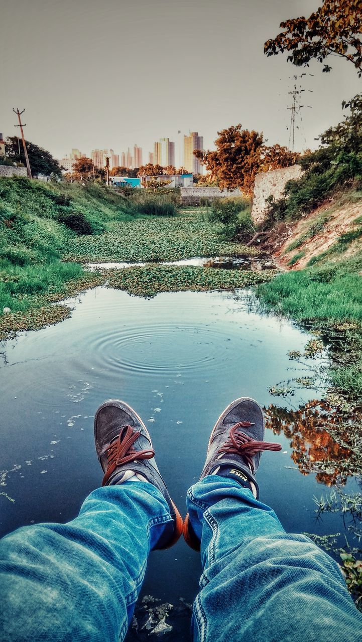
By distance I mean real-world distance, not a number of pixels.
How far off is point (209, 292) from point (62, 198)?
11816mm

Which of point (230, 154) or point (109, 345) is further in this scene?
point (230, 154)

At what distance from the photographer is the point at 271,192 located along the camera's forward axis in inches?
539

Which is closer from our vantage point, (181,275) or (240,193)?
(181,275)

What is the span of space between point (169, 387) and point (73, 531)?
183cm

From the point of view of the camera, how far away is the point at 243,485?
159cm

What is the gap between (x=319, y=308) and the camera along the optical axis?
461cm

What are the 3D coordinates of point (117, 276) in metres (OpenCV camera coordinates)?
(-1.15, -0.81, 7.09)

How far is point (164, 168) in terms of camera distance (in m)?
70.2

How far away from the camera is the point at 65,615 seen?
828 millimetres

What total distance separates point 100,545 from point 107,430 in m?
0.99

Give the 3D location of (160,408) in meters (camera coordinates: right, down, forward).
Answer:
(-0.13, 0.58, 2.62)

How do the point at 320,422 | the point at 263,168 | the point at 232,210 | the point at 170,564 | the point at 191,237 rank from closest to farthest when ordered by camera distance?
the point at 170,564, the point at 320,422, the point at 191,237, the point at 232,210, the point at 263,168

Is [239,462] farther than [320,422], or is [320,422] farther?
[320,422]

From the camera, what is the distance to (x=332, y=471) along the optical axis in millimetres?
1935

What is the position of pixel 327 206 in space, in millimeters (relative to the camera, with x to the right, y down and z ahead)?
(3480, -2711, 9297)

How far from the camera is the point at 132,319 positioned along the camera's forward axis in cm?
452

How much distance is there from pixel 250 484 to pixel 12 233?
918cm

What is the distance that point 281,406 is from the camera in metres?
2.60

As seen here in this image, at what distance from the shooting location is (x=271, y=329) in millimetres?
4145

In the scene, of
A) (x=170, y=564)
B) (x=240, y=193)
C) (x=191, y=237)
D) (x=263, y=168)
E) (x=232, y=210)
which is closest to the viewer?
(x=170, y=564)

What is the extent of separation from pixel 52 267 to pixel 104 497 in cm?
678

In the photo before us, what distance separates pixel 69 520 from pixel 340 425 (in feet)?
5.11
